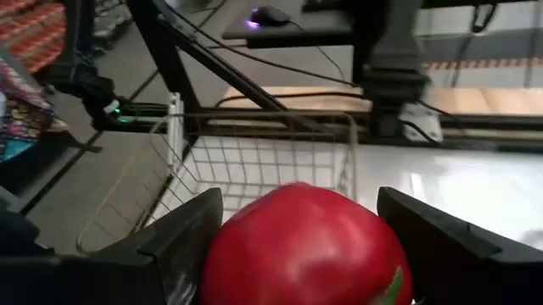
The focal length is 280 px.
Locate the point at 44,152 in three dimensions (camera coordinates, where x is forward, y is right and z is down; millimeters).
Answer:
(1898, -1606, -7)

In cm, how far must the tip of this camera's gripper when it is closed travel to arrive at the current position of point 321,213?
3.1

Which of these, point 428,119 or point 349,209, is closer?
point 349,209

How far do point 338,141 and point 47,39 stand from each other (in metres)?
3.744

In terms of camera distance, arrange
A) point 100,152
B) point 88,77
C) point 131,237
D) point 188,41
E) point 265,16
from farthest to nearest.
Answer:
point 100,152 → point 265,16 → point 88,77 → point 188,41 → point 131,237

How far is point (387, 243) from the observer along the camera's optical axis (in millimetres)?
78

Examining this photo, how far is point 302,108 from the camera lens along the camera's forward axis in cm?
58.0

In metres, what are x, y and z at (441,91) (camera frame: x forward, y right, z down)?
(0.559, 0.347, -0.130)

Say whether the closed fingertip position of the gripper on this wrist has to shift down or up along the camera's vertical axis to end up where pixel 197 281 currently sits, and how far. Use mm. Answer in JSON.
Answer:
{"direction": "down", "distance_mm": 20}

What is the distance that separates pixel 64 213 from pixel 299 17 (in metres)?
1.842

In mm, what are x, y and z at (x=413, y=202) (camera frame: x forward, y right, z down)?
(88, 45, 16)

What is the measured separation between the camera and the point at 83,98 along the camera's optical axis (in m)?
0.584

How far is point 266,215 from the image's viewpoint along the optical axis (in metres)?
0.081

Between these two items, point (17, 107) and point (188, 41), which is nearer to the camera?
point (188, 41)

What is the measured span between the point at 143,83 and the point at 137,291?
2.911 metres

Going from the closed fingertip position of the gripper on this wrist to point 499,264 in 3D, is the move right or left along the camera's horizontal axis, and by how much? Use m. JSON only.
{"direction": "right", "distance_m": 0.035}

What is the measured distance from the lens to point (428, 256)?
0.076 meters

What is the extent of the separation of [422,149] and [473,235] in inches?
18.35

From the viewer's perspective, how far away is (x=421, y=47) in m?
0.377

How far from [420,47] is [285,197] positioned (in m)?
0.389

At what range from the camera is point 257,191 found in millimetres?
454

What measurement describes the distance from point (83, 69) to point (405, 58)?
0.586 m

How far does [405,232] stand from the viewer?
8.6 centimetres

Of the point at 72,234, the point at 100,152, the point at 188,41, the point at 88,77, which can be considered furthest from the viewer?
the point at 100,152

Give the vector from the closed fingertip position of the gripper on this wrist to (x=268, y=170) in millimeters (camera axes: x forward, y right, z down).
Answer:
(376, -19, 11)

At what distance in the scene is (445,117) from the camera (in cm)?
48.3

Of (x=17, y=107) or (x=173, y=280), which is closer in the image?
(x=173, y=280)
